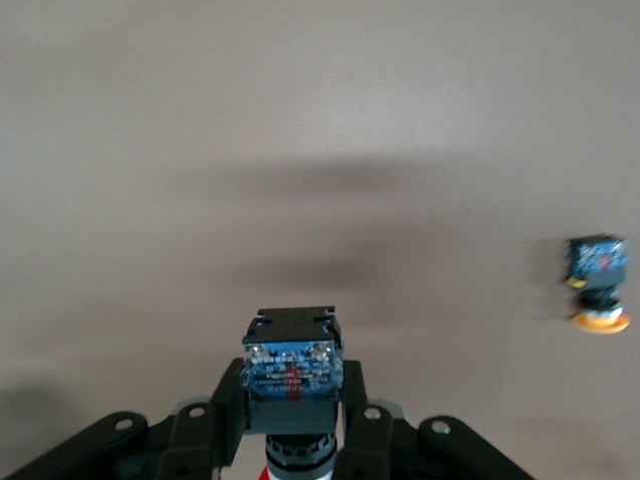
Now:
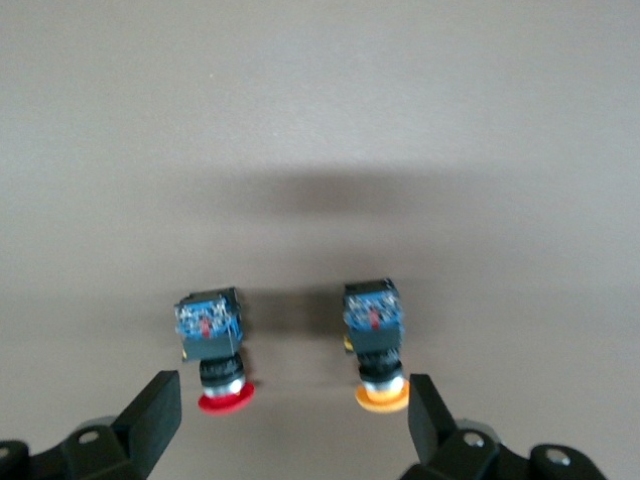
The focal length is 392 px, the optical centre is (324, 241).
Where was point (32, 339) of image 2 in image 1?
[311, 284]
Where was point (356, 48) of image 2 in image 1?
[597, 54]
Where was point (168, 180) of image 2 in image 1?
[435, 159]
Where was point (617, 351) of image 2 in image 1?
out of view
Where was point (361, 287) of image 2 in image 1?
[589, 240]
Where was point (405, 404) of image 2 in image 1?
[623, 329]
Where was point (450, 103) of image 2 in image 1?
out of view
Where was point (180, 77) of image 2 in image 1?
[454, 80]
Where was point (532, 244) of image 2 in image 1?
out of view
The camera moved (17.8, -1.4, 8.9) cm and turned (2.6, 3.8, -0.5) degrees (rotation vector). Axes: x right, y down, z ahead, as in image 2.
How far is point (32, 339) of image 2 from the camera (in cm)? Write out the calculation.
Same point in image 1: (311, 284)
Lens distortion: small
Corrected for the turn = (311, 284) rotated by (-2.6, -3.8, 0.5) degrees = (284, 302)
Parallax in x = 284 - 32 = 252 px
Pixels from centre = 284 - 324 = -40 px
Depth = (focal length * move right - pixels from centre * move ahead) / parallax = (392 * 17.8 - (-40) * 8.9) / 252 = (6977.6 - (-356)) / 252 = 7333.6 / 252 = 29.1 cm
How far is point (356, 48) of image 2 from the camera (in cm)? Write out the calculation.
Same point in image 1: (597, 54)
Lens distortion: small
Corrected for the turn = (597, 54) rotated by (-2.6, -3.8, 0.5) degrees = (557, 85)
Parallax in x = 557 - 356 = 201 px
Pixels from centre = 557 - 324 = 233 px
Depth = (focal length * move right - pixels from centre * move ahead) / parallax = (392 * 17.8 - 233 * 8.9) / 201 = (6977.6 - 2073.7) / 201 = 4903.9 / 201 = 24.4 cm
